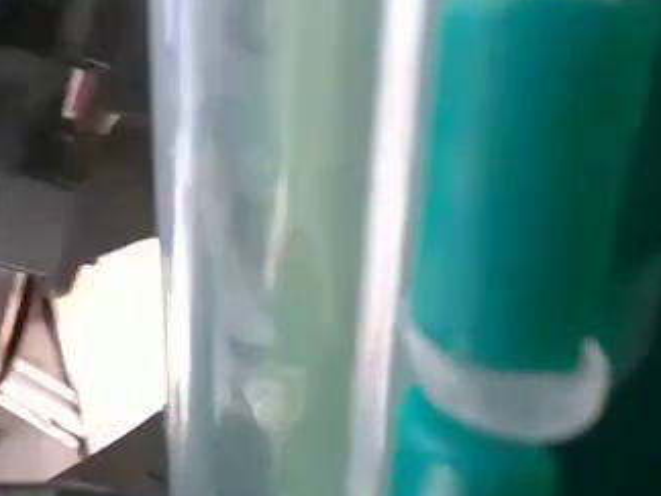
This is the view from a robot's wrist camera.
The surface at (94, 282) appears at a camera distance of 13.7in.
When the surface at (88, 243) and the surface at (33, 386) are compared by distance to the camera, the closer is the surface at (88, 243).
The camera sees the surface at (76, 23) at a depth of 4.6in.
